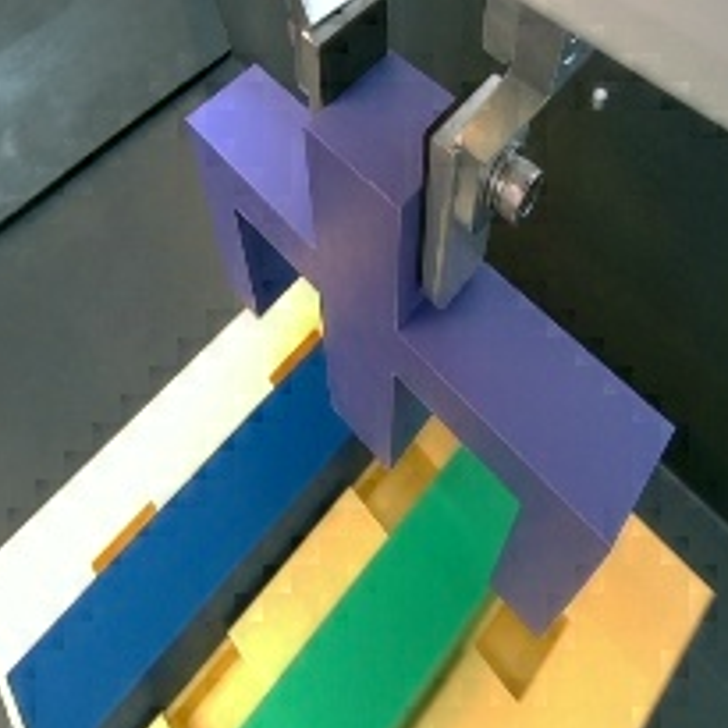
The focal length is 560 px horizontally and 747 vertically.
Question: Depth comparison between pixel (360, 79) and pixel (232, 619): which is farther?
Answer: Between pixel (232, 619) and pixel (360, 79), the one that lies farther from the camera is pixel (232, 619).

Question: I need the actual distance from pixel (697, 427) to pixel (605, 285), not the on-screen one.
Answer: The actual distance between pixel (697, 427) and pixel (605, 285) is close to 2.8 inches.

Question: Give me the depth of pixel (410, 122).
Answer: The camera sees pixel (410, 122) at a depth of 5.2 inches.

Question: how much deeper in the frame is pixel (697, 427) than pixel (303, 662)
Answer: The range offset of pixel (697, 427) beyond pixel (303, 662) is 3.1 inches.

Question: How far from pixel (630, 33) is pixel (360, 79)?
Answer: Pixel (360, 79) and pixel (630, 33) sit about 3.3 inches from each other.

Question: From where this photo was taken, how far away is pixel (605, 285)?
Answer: The distance between the camera and pixel (605, 285) comes out to 11.4 inches.

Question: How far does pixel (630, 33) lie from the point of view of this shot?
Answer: From the lens, pixel (630, 33) is about 2.6 inches away.

